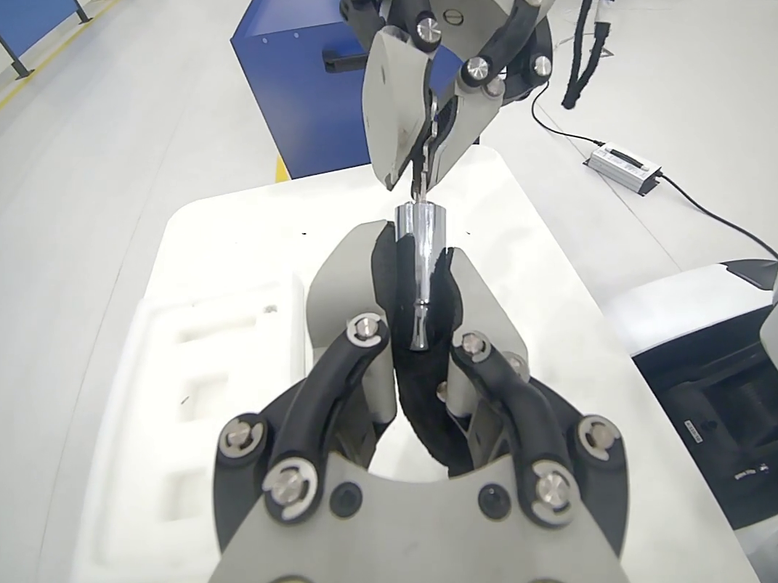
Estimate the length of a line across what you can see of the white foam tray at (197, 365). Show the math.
True span ≈ 29.0 cm
Edge pixels: (150, 581), (234, 292)
Span in the image = √((234 − 150)² + (581 − 292)²) = 301 px
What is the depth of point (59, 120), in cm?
214.8
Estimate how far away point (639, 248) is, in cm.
122.9
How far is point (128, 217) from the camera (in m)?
1.49
